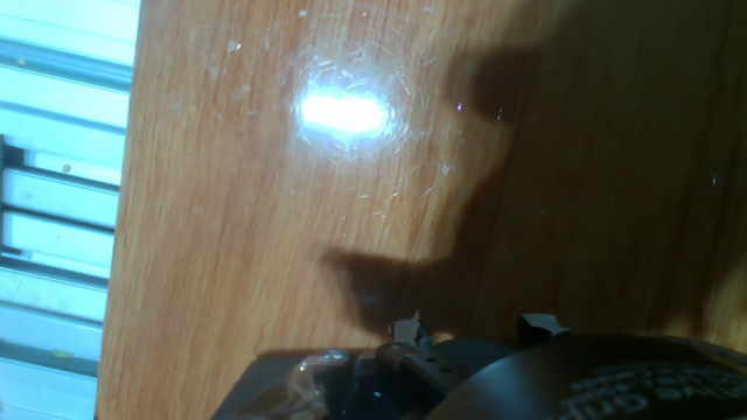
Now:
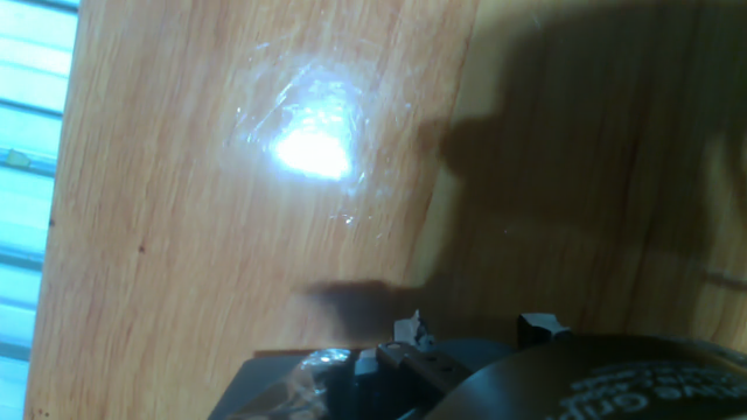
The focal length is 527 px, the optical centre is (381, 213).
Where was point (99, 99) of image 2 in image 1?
[136, 313]
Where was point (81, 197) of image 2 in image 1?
[121, 398]
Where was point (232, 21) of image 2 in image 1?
[258, 244]
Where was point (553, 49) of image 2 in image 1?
[570, 269]
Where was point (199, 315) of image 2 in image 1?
out of view
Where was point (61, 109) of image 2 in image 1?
[101, 319]
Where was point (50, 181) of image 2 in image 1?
[93, 381]
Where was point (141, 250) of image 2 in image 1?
out of view
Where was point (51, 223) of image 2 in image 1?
[96, 419]
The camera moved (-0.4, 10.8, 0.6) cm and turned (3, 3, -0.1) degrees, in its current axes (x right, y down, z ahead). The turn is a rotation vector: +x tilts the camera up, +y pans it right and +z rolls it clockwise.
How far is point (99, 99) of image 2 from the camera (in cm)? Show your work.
Match in image 1: (136, 313)
Lens distortion: small
Without the rotation = (136, 313) rotated by (-3, -3, 0.1) degrees = (98, 345)
Shift in y = 345 - 99 = 246 px
Pixels from centre = 345 - 213 = 132 px
Depth = (focal length · move down - pixels from centre · move ahead) / shift = (527 · 10.8 - 132 · 0.6) / 246 = (5691.6 - 79.2) / 246 = 5612.4 / 246 = 22.8 cm
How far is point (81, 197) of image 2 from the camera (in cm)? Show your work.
Match in image 1: (121, 398)
Lens distortion: small
Without the rotation = (121, 398) rotated by (-3, -3, 0.1) degrees = (80, 435)
Shift in y = 435 - 197 = 238 px
Pixels from centre = 435 - 213 = 222 px
Depth = (focal length · move down - pixels from centre · move ahead) / shift = (527 · 10.8 - 222 · 0.6) / 238 = (5691.6 - 133.2) / 238 = 5558.4 / 238 = 23.4 cm
